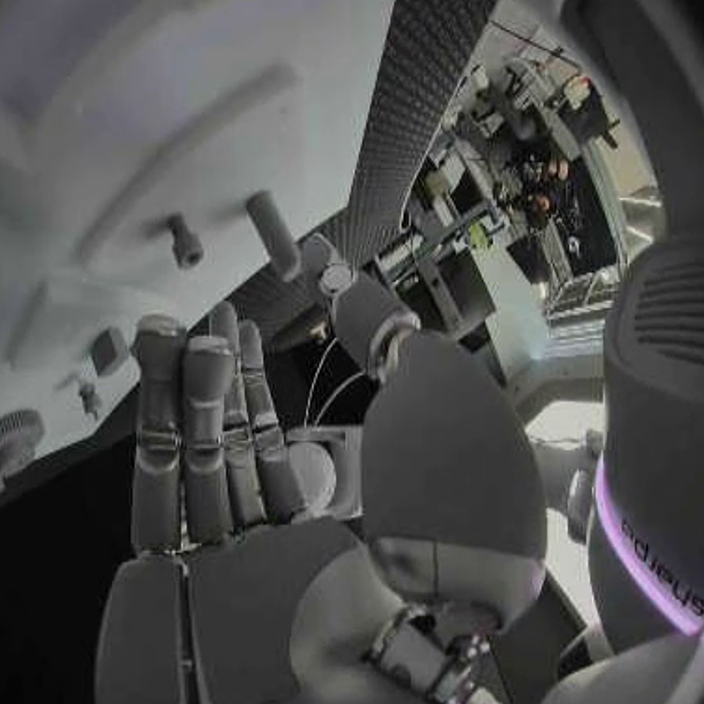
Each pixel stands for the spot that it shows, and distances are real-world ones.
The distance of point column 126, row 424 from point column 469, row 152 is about 2969 mm.
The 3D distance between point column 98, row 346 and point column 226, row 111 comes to 131 mm.
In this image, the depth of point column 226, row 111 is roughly 71 mm.
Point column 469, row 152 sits 2143 mm from the camera.
